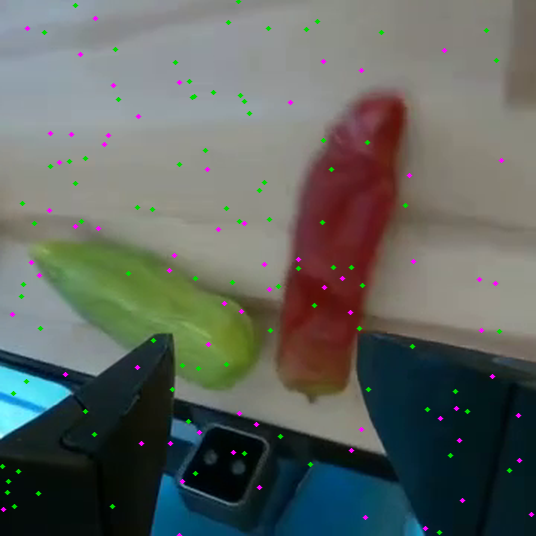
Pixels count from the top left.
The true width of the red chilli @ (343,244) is 3.1 centimetres.
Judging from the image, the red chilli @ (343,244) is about 12.2 centimetres long.
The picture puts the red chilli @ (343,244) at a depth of 16.6 centimetres.
